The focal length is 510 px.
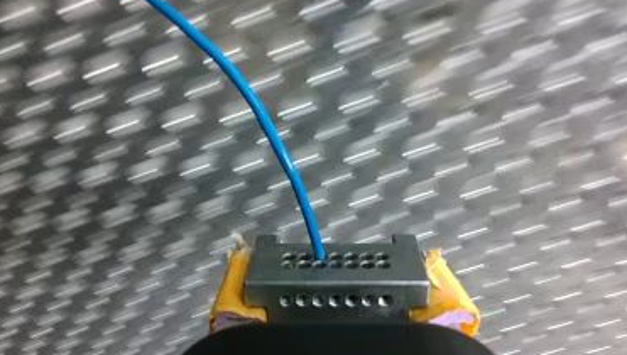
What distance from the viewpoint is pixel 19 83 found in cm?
17.2

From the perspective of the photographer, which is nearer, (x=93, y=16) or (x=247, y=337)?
(x=247, y=337)

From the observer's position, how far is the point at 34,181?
197mm

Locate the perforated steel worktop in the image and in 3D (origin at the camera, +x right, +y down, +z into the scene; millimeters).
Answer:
(514, 149), at (67, -9, 169)

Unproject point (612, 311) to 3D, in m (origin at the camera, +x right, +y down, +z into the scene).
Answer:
(0.128, 0.058, 0.214)

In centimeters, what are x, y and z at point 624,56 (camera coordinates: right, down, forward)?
(9.0, -3.5, 14.7)

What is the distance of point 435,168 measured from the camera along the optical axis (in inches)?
6.94

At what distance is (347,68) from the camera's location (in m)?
0.157

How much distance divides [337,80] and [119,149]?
83 mm

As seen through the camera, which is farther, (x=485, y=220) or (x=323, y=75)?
(x=485, y=220)

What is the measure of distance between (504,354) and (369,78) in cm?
15.8

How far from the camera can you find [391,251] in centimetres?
13.3

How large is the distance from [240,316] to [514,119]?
10.5 centimetres

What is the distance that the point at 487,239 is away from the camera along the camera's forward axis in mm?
194

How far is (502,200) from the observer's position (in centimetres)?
18.2

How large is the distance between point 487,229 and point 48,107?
16.2 centimetres

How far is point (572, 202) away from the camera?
18.0 cm

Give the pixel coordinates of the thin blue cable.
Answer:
(245,88)
